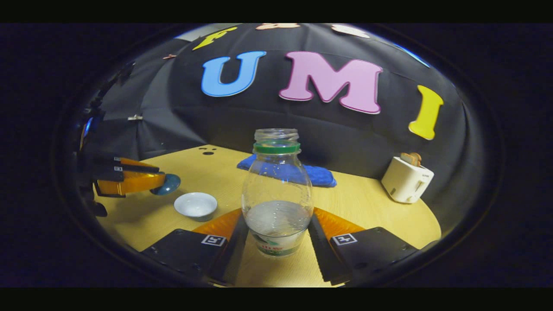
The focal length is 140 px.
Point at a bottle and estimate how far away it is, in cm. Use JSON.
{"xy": [277, 190], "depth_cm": 9.3}
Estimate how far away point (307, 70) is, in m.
0.383
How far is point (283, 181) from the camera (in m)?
0.094
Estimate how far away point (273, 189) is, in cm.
9.3
